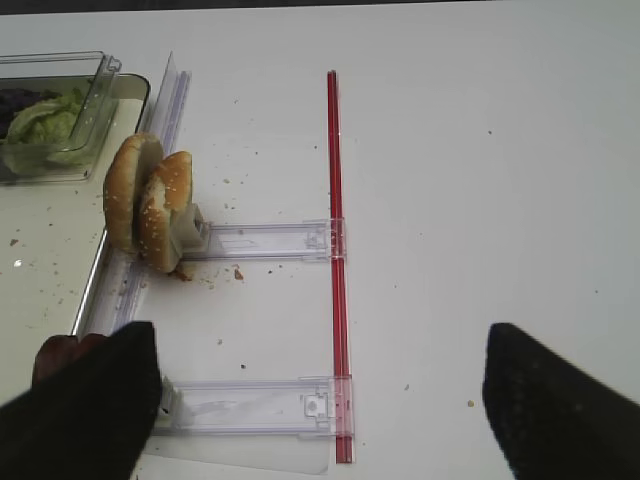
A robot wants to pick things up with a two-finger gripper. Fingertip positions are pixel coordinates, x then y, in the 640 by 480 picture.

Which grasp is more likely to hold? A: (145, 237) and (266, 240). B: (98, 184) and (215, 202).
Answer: B

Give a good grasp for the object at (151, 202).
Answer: [[94, 190], [215, 194]]

